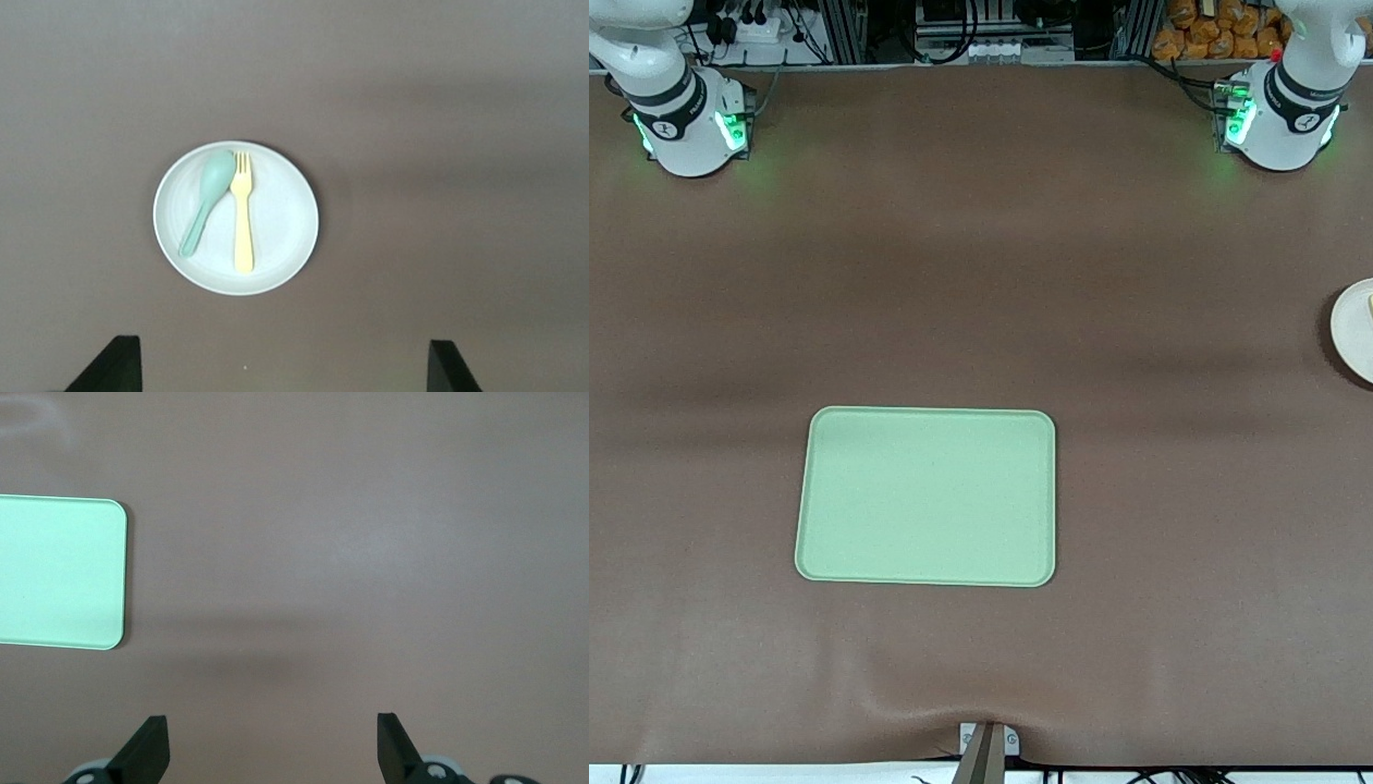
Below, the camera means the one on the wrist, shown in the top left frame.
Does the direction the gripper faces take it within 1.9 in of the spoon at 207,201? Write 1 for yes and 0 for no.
0
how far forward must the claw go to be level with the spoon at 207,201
Roughly 16.8 in ahead of the tips.
